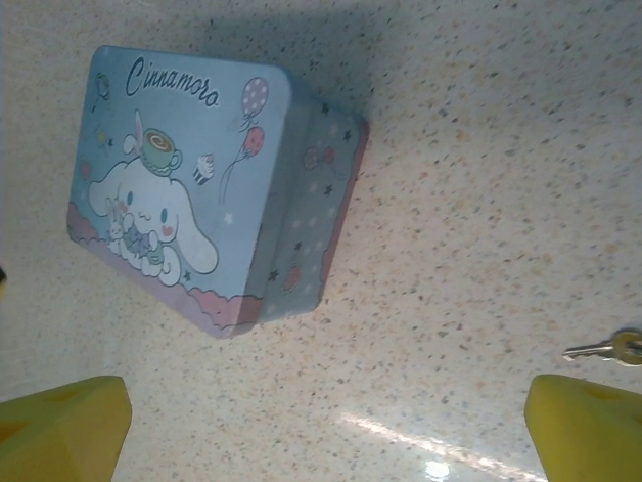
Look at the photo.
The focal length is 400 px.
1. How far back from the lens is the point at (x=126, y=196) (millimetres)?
about 235 millimetres
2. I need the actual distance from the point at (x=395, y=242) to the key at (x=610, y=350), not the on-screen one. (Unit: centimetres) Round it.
about 11 centimetres
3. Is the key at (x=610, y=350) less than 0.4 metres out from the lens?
yep
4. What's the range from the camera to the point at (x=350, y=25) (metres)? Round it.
about 0.24 metres
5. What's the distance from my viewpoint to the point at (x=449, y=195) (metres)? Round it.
about 0.20 metres
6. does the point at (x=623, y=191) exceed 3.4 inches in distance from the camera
yep
